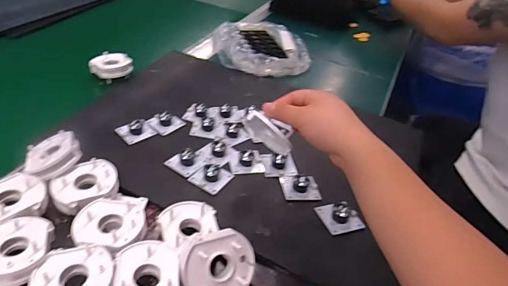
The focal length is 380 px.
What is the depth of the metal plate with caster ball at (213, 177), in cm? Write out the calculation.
Opposite edges: (187, 179), (234, 176)
Physical size ≈ 6.1 cm
Apparent size = sqrt((234 - 187)^2 + (179 - 176)^2) = 47 px
Depth = focal length * physical size / apparent size = 380 * 6.1 / 47 = 49.3 cm
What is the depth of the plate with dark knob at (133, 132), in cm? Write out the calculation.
Opposite edges: (114, 130), (157, 133)
Physical size ≈ 6.2 cm
Apparent size = sqrt((157 - 114)^2 + (133 - 130)^2) = 43 px
Depth = focal length * physical size / apparent size = 380 * 6.2 / 43 = 54.8 cm
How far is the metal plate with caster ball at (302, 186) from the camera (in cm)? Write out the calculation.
Opposite edges: (281, 188), (318, 188)
Physical size ≈ 4.7 cm
Apparent size = 318 - 281 = 37 px
Depth = focal length * physical size / apparent size = 380 * 4.7 / 37 = 48.3 cm
